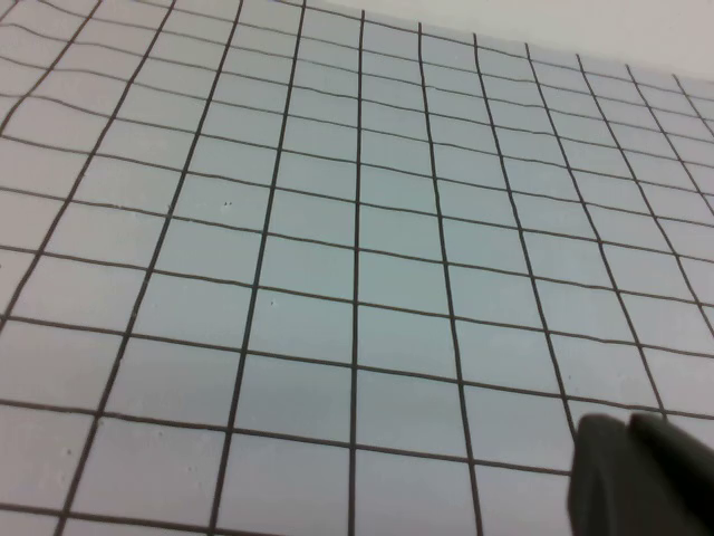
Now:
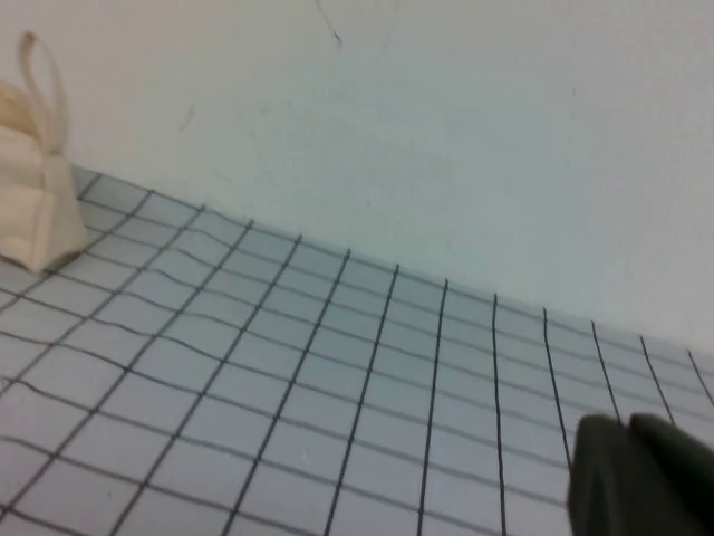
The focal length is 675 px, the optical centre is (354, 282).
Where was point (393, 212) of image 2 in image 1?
out of view
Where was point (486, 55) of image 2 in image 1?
out of view
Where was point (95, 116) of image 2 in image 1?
out of view
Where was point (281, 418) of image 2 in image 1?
[189, 168]
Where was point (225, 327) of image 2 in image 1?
[109, 81]
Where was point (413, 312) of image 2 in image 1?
[327, 48]
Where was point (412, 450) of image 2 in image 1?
[339, 185]
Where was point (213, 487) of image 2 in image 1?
[120, 242]
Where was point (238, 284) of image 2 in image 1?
[117, 33]
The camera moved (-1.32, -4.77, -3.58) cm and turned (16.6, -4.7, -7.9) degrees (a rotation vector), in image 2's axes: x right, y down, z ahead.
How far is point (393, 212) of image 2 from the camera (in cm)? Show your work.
In image 1: out of view, so can't triangulate
Depth by eye ≈ 63.4 cm
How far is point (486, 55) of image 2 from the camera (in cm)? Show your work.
In image 1: out of view, so can't triangulate
Depth by eye ≈ 55.7 cm
